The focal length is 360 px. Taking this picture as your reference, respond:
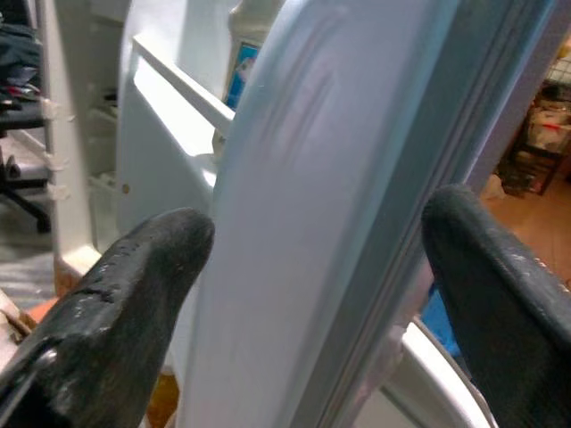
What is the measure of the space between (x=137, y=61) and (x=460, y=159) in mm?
370

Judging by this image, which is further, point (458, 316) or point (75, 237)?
point (75, 237)

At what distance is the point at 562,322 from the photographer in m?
0.06

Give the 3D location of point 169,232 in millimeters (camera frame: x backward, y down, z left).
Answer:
(-84, 6, 27)

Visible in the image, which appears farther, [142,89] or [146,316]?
[142,89]

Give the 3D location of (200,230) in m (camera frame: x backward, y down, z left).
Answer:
(-0.099, 0.006, 0.023)

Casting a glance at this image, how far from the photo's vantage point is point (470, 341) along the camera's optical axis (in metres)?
0.08

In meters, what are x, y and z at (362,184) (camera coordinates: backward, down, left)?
(-0.161, -0.011, -0.035)

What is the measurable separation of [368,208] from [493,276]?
0.10 m

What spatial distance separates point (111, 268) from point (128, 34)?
0.41m

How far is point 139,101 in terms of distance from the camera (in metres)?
0.39

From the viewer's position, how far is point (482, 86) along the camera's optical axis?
134 millimetres

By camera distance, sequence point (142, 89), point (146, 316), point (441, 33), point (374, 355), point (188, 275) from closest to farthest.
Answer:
point (146, 316) < point (188, 275) < point (441, 33) < point (374, 355) < point (142, 89)

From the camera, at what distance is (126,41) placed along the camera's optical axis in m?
0.40

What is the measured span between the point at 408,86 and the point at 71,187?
0.93 m

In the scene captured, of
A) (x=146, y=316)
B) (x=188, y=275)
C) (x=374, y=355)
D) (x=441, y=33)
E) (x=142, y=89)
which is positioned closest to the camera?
(x=146, y=316)

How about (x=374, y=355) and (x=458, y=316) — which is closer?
(x=458, y=316)

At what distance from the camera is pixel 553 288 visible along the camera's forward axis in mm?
61

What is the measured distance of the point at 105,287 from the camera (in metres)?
0.06

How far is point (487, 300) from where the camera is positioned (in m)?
0.07

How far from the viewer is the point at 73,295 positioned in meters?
0.06

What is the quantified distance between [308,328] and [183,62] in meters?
0.33

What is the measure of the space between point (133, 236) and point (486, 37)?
0.14m
